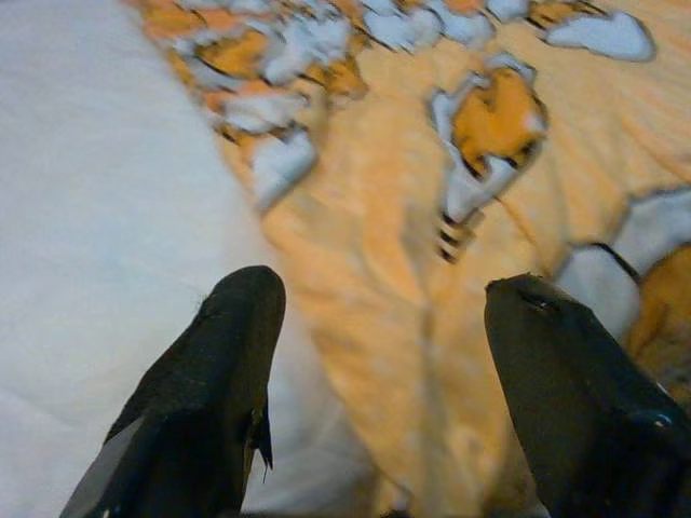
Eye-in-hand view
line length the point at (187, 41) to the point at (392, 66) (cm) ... 30.8
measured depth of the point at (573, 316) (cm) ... 7.4
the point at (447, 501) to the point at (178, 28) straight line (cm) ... 70.7
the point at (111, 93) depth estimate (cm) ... 54.6
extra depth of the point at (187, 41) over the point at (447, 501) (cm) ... 32.9
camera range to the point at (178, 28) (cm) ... 65.8
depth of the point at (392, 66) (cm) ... 49.6
